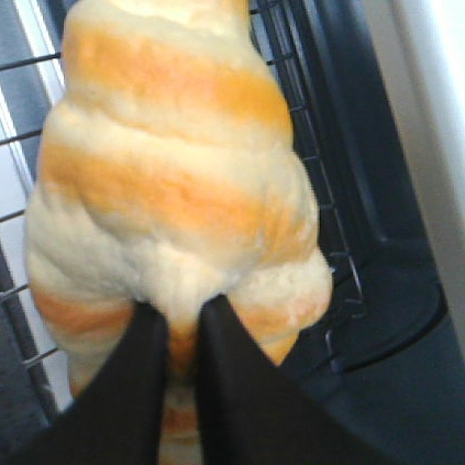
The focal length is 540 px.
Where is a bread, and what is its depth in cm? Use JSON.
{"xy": [172, 201], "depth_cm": 10.3}
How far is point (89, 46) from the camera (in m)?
0.110
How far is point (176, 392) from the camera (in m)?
0.108
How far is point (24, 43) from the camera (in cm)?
23.5
